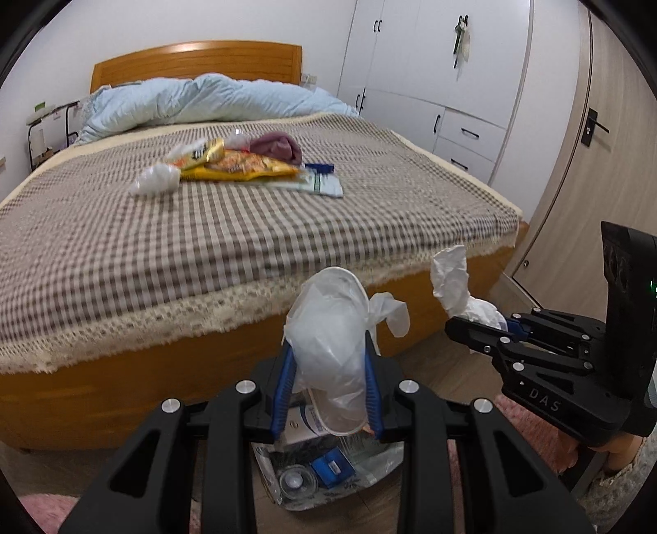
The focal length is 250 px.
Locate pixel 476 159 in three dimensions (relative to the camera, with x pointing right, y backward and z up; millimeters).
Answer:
(824, -1093, 646)

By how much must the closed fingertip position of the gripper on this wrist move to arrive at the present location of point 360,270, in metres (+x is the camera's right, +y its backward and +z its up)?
(0.040, -0.158, 0.043)

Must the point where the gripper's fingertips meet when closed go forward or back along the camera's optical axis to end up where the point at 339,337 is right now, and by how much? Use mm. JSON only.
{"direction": "back", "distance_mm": 28}

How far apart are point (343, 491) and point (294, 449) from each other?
0.441 ft

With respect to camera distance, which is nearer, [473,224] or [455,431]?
[455,431]

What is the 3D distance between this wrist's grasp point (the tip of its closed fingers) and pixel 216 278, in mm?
134

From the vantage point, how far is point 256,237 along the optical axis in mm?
234

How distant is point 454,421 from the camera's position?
0.210 ft

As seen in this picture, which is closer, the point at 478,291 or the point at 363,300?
the point at 363,300

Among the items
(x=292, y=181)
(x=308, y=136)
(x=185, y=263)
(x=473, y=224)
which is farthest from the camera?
(x=308, y=136)

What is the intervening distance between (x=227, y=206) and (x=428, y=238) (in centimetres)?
26.9

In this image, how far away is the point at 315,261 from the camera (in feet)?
0.83

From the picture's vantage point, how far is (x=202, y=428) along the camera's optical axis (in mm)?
62

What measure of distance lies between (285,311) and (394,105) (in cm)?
182.8

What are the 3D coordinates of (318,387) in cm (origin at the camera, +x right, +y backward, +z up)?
(-0.3, -10.2, -4.7)

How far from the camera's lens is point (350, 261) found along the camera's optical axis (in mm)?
277

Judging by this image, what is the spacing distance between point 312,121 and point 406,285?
2.865 feet

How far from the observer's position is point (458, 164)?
1205 mm

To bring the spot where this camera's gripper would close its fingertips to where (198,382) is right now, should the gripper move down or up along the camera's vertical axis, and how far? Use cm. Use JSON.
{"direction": "down", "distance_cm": 9.9}

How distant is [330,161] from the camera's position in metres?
0.51

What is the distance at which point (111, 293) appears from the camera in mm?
168

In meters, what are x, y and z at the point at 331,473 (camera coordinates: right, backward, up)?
(0.010, -0.324, -0.323)

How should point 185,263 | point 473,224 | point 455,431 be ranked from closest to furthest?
point 455,431 < point 185,263 < point 473,224

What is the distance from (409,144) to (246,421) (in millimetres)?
1025

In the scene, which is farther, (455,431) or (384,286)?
(384,286)

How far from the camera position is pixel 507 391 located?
9.8 centimetres

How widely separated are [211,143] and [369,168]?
0.34 m
